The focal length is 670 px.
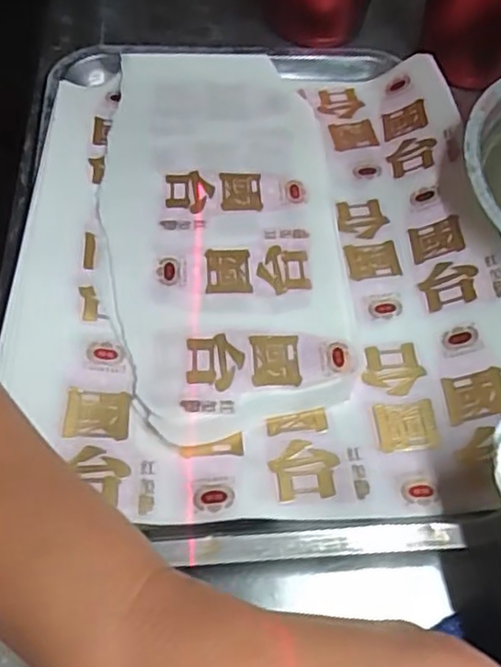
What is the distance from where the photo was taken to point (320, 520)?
0.319 meters

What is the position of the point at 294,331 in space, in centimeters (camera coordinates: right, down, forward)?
(2.4, -0.2, 36.9)

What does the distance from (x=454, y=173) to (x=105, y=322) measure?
0.750 ft

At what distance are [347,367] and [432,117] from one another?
0.621 feet

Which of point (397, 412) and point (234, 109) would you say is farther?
point (234, 109)

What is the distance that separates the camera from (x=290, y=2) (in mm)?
508

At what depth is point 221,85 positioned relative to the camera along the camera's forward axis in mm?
462

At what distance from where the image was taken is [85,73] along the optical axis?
0.454 m

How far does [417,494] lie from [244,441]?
87 millimetres

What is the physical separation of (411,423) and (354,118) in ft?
0.739

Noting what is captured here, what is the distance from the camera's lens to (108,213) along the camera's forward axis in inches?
15.98

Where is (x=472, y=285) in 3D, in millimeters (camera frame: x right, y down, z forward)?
(124, -27, 371)

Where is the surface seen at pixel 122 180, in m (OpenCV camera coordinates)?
(-0.081, -0.097, 0.418)

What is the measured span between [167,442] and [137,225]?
138mm

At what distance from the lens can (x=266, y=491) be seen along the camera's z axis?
327mm

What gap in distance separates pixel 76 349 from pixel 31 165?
14.1 centimetres

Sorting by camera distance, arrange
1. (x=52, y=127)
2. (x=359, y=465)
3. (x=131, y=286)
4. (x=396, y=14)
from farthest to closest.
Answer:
(x=396, y=14) > (x=52, y=127) > (x=131, y=286) > (x=359, y=465)

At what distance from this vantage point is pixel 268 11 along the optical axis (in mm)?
522

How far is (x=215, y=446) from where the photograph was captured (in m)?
0.335

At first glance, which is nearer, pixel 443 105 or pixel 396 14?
pixel 443 105

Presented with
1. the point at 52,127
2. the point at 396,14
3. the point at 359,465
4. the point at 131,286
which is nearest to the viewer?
the point at 359,465

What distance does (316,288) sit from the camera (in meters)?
0.384
